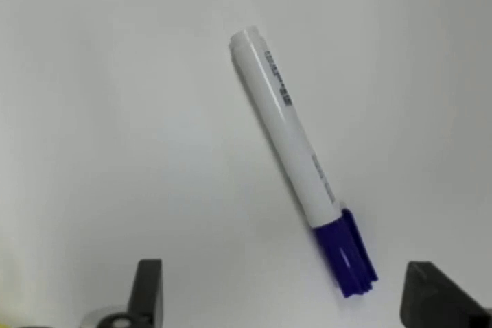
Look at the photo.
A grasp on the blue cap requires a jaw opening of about 2cm.
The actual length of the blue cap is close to 4cm.
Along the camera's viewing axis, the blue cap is 23cm out.
